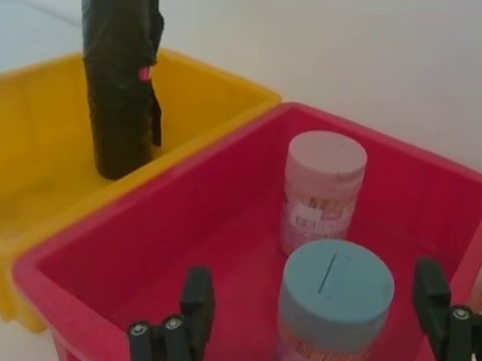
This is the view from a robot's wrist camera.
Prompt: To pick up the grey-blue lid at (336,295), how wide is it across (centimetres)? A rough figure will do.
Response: 5 centimetres

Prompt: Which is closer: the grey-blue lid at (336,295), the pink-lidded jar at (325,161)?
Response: the grey-blue lid

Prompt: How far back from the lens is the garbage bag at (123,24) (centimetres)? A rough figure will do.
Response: 31 centimetres

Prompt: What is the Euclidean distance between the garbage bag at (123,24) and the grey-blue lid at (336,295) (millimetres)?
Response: 221 millimetres

